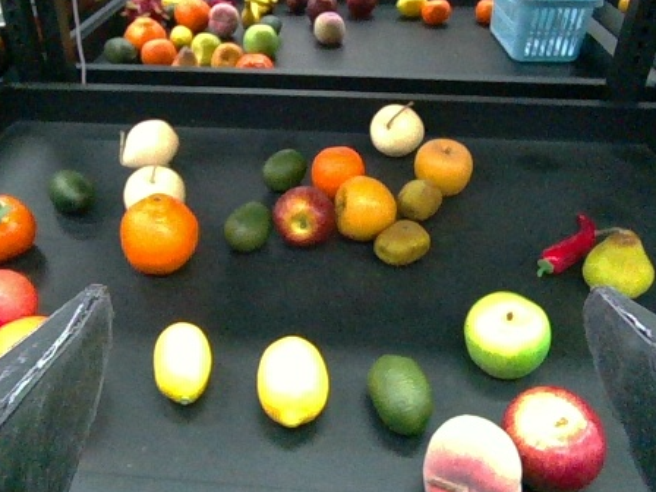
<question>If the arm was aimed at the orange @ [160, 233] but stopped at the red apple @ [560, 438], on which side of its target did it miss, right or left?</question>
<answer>right</answer>
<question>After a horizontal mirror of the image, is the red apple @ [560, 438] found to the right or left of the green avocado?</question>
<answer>left</answer>
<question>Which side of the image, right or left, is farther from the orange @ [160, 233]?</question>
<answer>right</answer>
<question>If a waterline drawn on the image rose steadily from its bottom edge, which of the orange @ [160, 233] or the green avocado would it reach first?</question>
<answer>the green avocado</answer>
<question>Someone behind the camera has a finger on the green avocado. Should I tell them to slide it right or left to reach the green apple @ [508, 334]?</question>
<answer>right</answer>
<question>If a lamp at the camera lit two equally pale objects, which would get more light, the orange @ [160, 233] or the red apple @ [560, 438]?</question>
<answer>the red apple</answer>
